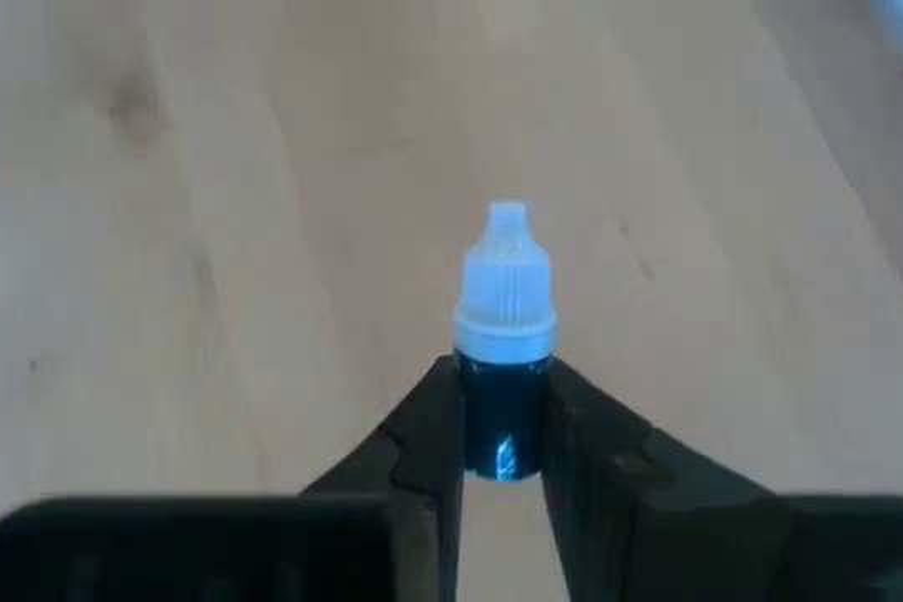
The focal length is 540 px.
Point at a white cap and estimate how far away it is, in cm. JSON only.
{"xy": [505, 316], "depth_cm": 8.9}
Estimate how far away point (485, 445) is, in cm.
9.2
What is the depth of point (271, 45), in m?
0.225
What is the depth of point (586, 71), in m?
0.201
